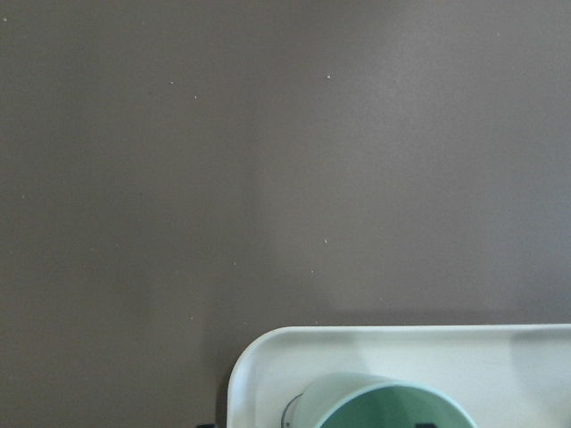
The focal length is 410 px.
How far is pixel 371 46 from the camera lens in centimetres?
28.0

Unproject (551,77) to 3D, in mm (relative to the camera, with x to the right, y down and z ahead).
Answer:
(187, -98, 291)

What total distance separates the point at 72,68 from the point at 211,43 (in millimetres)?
87

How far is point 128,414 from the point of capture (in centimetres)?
22.2

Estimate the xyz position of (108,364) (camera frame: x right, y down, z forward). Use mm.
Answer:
(-97, 81, 226)

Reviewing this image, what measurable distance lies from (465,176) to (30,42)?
0.939ft

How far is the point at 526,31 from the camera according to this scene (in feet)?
0.969

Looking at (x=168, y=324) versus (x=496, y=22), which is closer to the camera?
(x=168, y=324)

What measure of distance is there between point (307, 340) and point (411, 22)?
223 mm

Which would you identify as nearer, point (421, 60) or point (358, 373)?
point (358, 373)

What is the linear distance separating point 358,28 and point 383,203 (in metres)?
0.122

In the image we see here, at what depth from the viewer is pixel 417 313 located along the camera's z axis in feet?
0.818

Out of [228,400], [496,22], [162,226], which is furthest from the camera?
[496,22]

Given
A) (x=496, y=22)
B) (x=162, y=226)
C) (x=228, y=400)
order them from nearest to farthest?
1. (x=228, y=400)
2. (x=162, y=226)
3. (x=496, y=22)

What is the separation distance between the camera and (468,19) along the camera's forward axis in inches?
11.50

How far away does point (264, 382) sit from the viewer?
231 millimetres

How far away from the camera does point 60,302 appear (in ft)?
0.751

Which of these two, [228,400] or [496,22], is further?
[496,22]

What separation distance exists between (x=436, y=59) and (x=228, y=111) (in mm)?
147

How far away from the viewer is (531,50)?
293 millimetres

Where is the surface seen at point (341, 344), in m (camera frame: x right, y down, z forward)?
(0.032, 0.074, 0.239)

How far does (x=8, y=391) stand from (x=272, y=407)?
14.0cm

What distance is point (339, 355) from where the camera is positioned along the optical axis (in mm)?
238
